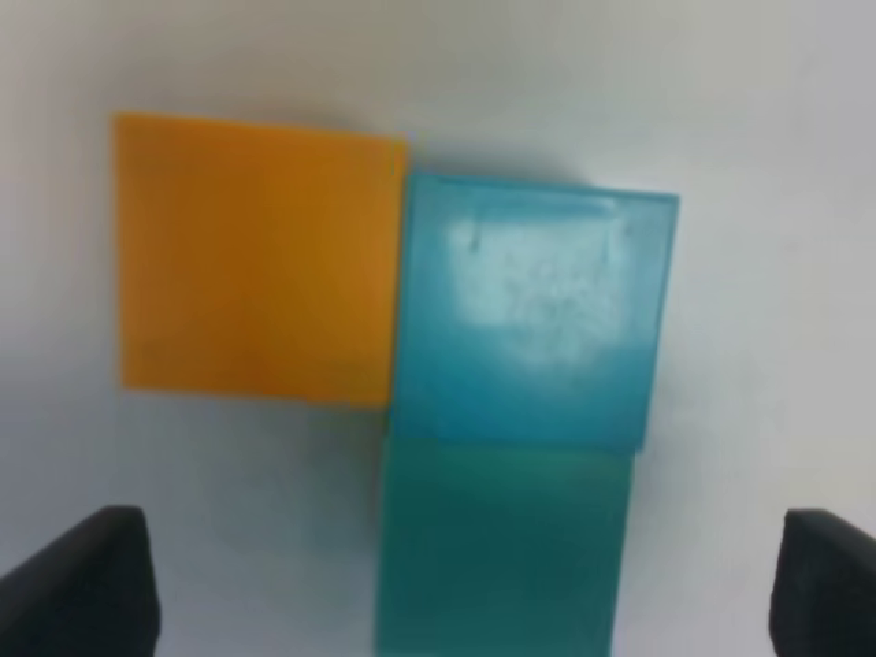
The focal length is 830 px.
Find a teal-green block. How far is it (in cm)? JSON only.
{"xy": [498, 546], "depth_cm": 13.2}
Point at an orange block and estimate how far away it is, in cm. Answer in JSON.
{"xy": [260, 260], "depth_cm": 11.8}
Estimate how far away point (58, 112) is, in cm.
16.7
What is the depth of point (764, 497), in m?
0.192
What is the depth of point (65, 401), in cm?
17.9
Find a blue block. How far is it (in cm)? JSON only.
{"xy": [534, 315], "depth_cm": 12.3}
